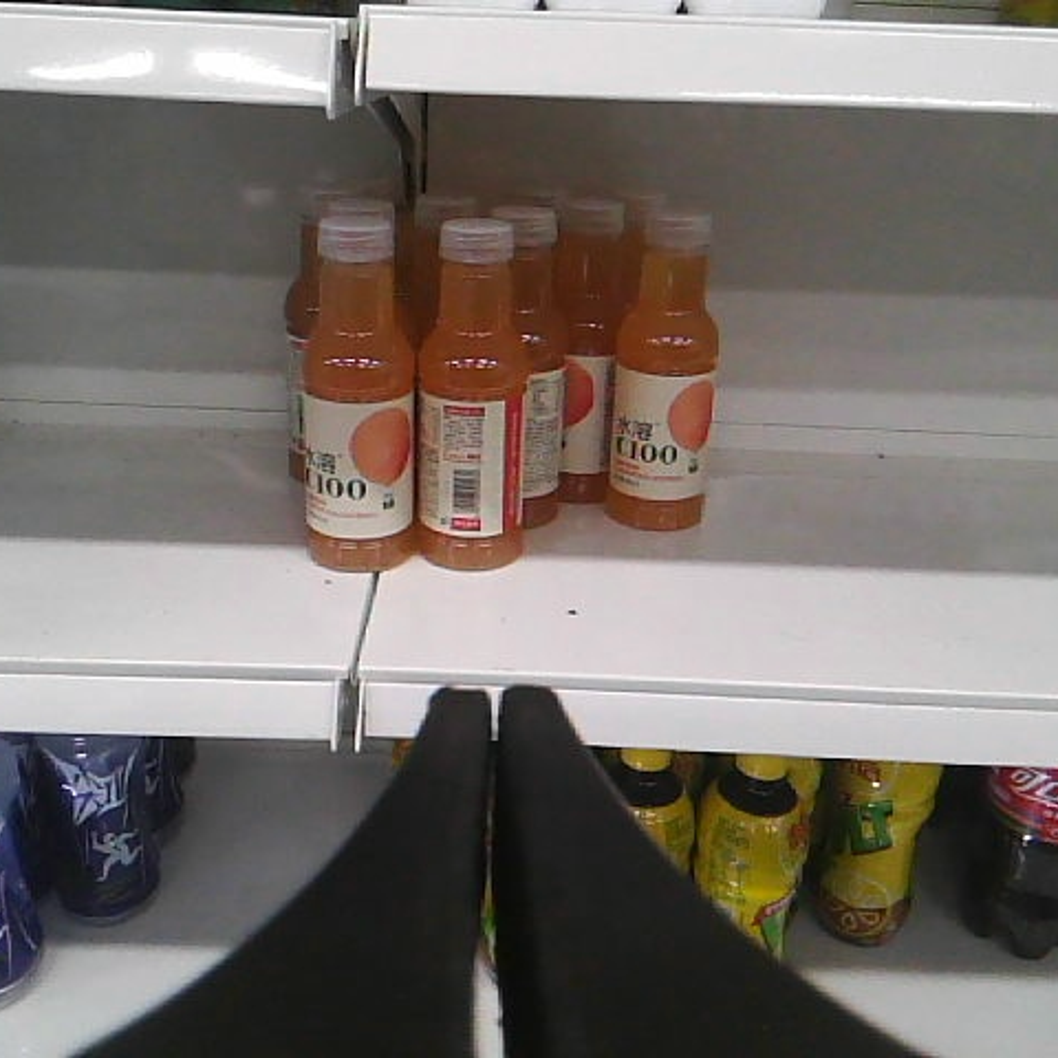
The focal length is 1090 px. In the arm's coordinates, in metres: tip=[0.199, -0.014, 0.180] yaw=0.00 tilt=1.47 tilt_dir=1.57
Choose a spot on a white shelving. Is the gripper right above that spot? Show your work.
White shelving: at (422, 49)
Where the gripper would land: below the image
Offset right in the image: about -0.028 m
Offset up in the image: about 0.354 m
Image right, in the arm's axes = (cos(yaw), sin(yaw)) = (cos(0.00), sin(0.00)) = (1.000, 0.000)
Image up, in the arm's axes = (-sin(yaw), cos(yaw)) = (0.000, 1.000)
Move = offset right * image right + offset up * image up = -0.028 * (1.000, 0.000) + 0.354 * (0.000, 1.000) = (-0.028, 0.354) m
Goal = tip + move = (0.199, -0.014) + (-0.028, 0.354) = (0.171, 0.340) m
Distance to move = sqrt((-0.028)^2 + 0.354^2) = 0.355 m
Lined up (within 0.02 m)? 0.355 >= 0.02, so no
